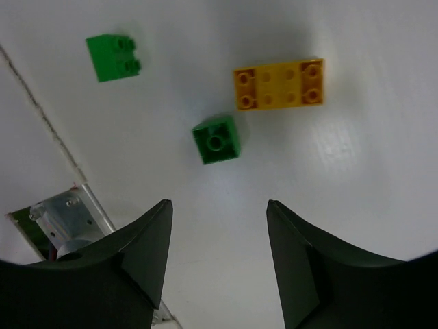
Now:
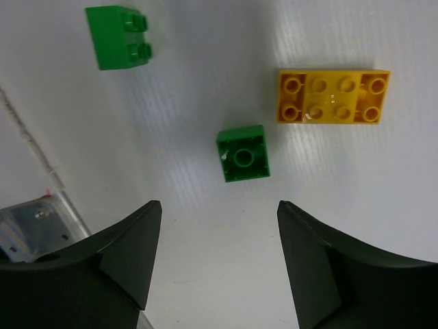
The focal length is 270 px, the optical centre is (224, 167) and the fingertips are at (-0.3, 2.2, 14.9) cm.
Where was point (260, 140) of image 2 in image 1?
[225, 126]
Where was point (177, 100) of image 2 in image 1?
[164, 100]
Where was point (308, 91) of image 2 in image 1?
[258, 82]
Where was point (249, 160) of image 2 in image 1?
[219, 144]
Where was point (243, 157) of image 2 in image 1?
[215, 142]
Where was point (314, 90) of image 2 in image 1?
[262, 81]
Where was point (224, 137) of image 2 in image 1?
[198, 127]
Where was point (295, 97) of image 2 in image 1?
[249, 89]
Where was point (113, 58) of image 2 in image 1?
[107, 72]
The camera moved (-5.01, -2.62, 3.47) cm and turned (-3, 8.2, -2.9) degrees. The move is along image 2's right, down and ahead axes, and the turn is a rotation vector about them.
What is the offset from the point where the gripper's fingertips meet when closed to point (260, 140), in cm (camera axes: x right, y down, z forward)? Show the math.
In image 1: (225, 126)
Lens distortion: small
Without the rotation = (225, 126) rotated by (3, -8.2, 2.9) degrees = (188, 110)
Parallax in x = 188 − 260 = -72 px
Pixels from centre = 188 − 224 = -36 px
Depth = (focal length × move right − pixels from centre × move ahead) ÷ parallax = (270 × (-5.01) − (-36) × 3.47) ÷ (-72) = (-1352.7 − (-124.92)) ÷ (-72) = -1227.78 ÷ (-72) = 17.1 cm
Right of the camera = (x − centre x) × depth ÷ focal length = (260 − 224) × 17.1 ÷ 270 = 2.3 cm
Down from the camera = (y − centre y) × depth ÷ focal length = (140 − 167) × 17.1 ÷ 270 = -1.7 cm
Offset = (right, down, depth) − fingertips = (2.3, -1.7, 17.1) − (-0.3, 2.2, 14.9) = (2.6, -3.9, 2.2) cm
Between the fingers? no
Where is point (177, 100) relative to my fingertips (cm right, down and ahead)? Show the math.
In image 1: (164, 100)
Lens distortion: small
Without the rotation = (164, 100) rotated by (3, -8.2, 2.9) degrees = (125, 77)
Parallax in x = 125 − 177 = -52 px
Pixels from centre = 125 − 224 = -99 px
Depth = (focal length × move right − pixels from centre × move ahead) ÷ parallax = (270 × (-5.01) − (-99) × 3.47) ÷ (-52) = (-1352.7 − (-343.53)) ÷ (-52) = -1009.17 ÷ (-52) = 19.4 cm
Right of the camera = (x − centre x) × depth ÷ focal length = (177 − 224) × 19.4 ÷ 270 = -3.4 cm
Down from the camera = (y − centre y) × depth ÷ focal length = (100 − 167) × 19.4 ÷ 270 = -4.8 cm
Offset = (right, down, depth) − fingertips = (-3.4, -4.8, 19.4) − (-0.3, 2.2, 14.9) = (-3.1, -7.0, 4.5) cm
Between the fingers? no
